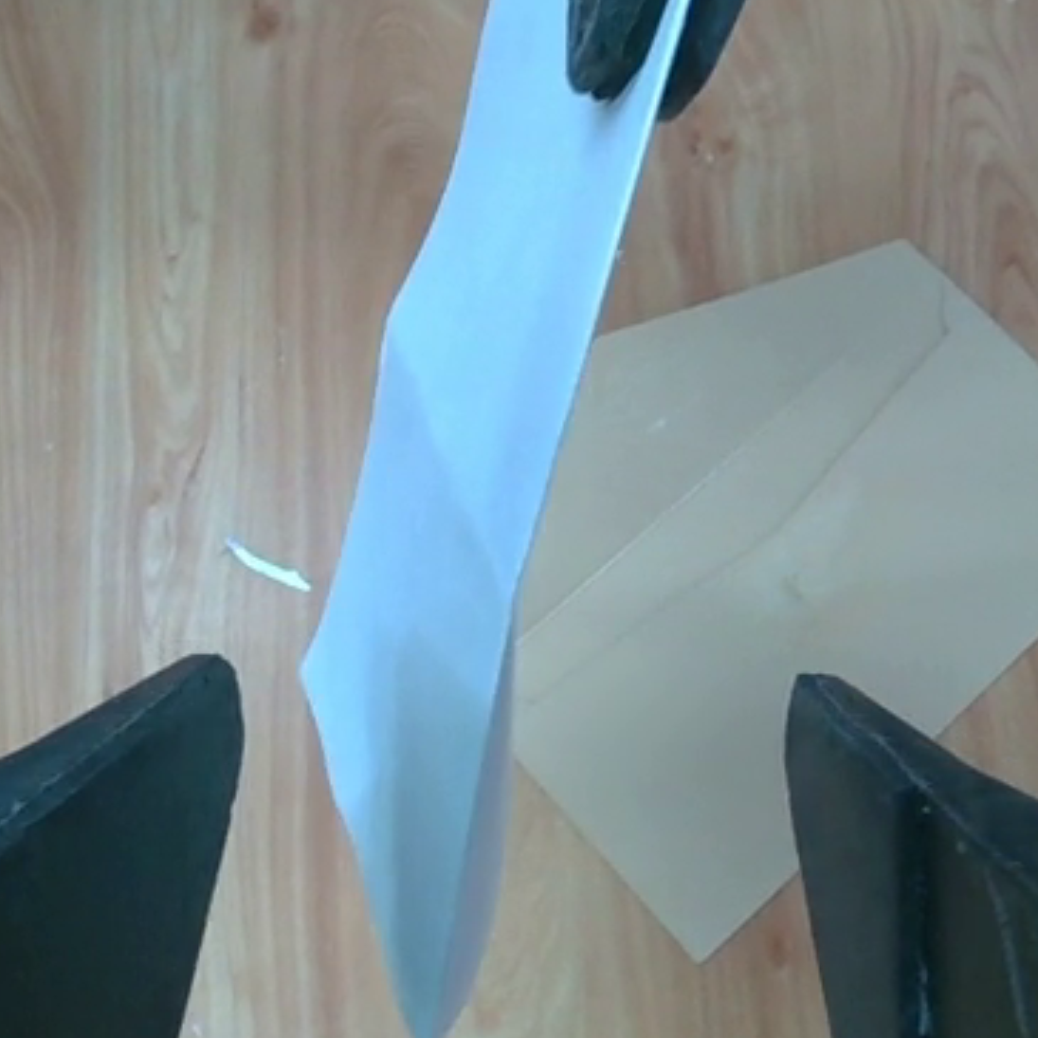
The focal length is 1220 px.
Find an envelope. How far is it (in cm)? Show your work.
Position in the image: (848, 501)
Edges: (528, 771), (993, 323)
Size in the image = sqrt((993 - 528)^2 + (771 - 323)^2) = 646 px
Real size: about 21.9 cm
Depth = focal length * real size / size in the image = 1220 * 21.9 / 646 = 41.4 cm
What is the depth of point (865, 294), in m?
0.421
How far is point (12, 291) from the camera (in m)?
0.425
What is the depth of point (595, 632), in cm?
39.2
